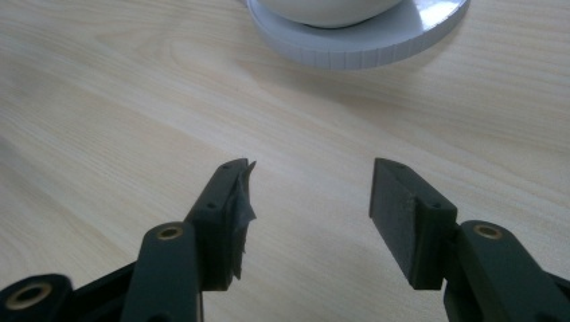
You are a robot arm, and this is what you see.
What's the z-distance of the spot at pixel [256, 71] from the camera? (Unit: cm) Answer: Approximately 21.2 cm.
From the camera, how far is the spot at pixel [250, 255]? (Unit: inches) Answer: I'd estimate 6.0 in.
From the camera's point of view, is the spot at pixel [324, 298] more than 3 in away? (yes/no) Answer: Yes
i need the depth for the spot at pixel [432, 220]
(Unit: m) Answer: Estimated at 0.071 m.
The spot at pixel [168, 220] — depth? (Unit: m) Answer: About 0.172 m from the camera.
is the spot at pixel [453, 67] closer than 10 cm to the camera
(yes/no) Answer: No
